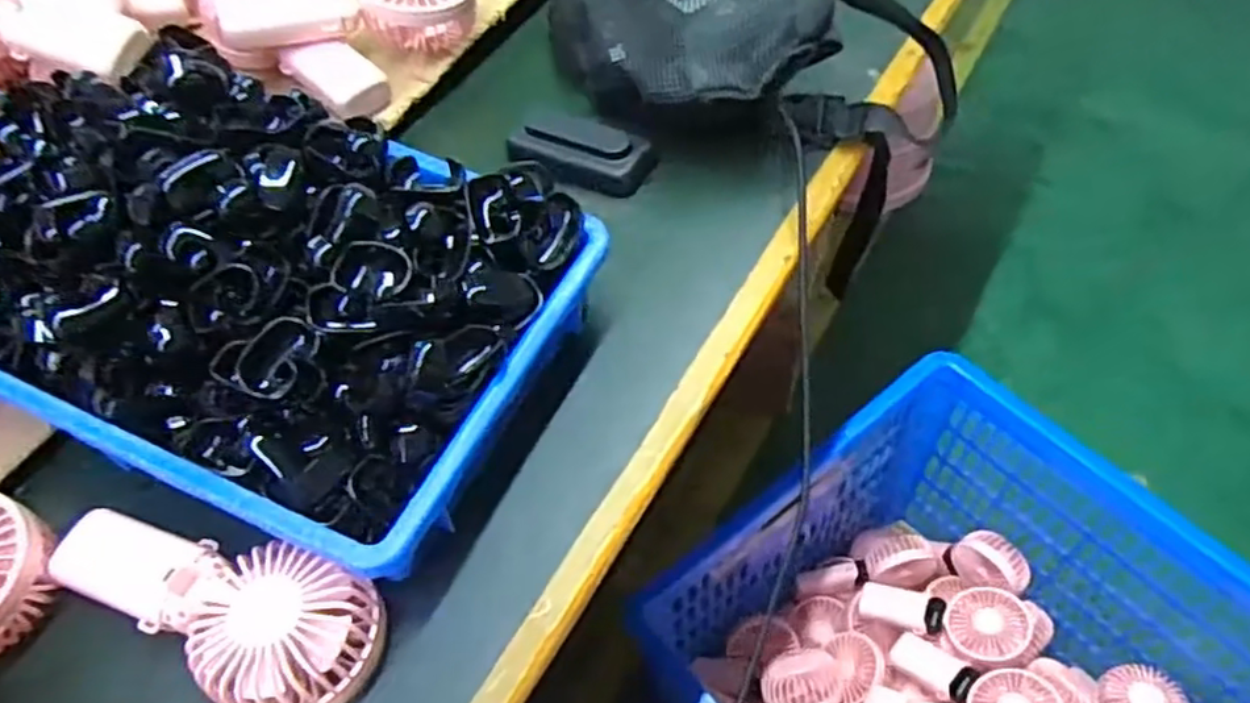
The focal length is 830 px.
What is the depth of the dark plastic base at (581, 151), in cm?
59.9
